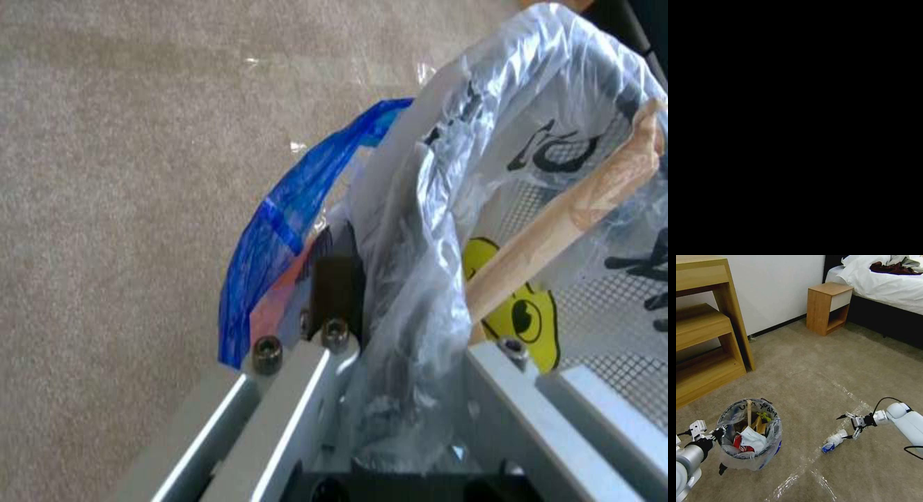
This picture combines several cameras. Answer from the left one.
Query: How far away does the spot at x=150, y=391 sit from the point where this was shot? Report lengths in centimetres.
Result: around 34.9 cm
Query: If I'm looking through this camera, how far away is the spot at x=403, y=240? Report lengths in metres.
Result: around 0.126 m
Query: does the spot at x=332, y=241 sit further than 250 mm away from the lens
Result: no
